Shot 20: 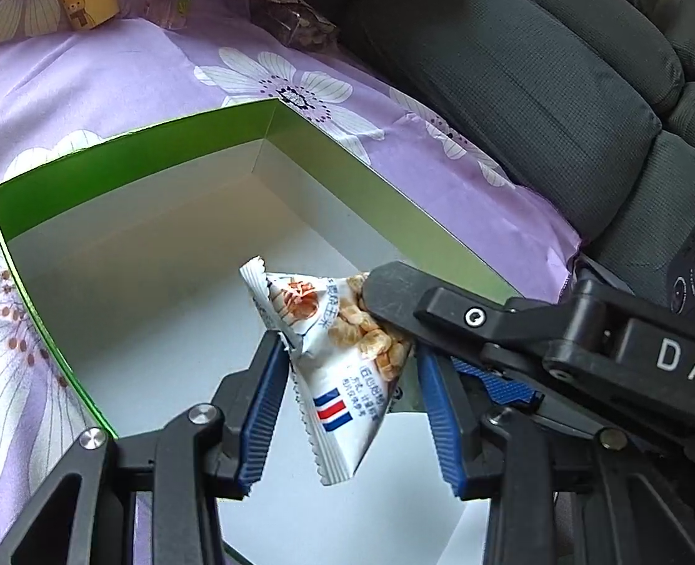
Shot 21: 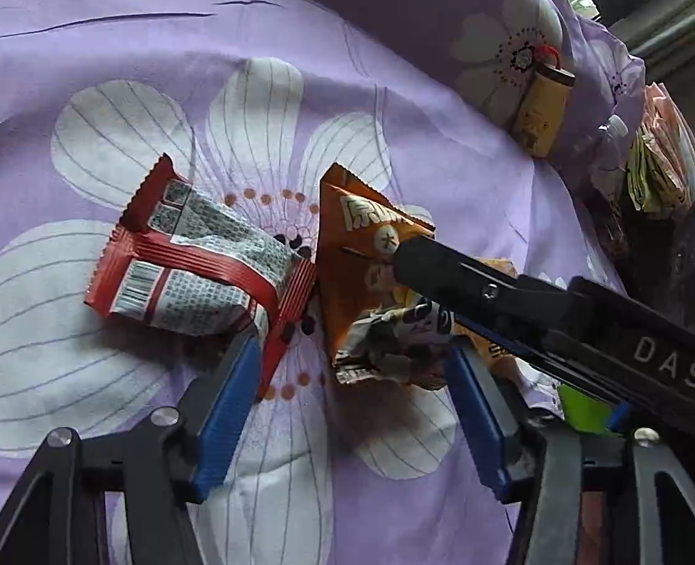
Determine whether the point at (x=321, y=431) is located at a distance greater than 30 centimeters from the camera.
no
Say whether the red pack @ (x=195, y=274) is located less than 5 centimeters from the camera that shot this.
no
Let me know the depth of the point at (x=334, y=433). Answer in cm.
15.2 centimeters
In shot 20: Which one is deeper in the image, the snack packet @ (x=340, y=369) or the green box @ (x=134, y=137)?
the green box
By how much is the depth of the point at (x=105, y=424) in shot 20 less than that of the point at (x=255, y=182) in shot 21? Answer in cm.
8.1 centimeters
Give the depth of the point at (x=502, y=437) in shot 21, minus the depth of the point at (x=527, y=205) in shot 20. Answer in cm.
-45.6 centimeters
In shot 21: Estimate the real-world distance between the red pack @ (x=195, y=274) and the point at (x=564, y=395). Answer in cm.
29.6 centimeters
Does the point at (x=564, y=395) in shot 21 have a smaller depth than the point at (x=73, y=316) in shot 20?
no
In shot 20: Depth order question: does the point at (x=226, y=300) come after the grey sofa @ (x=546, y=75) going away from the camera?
no
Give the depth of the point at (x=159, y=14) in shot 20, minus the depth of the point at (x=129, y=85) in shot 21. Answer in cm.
23.2 centimeters
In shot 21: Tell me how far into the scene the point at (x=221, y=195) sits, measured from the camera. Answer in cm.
15.9 centimeters
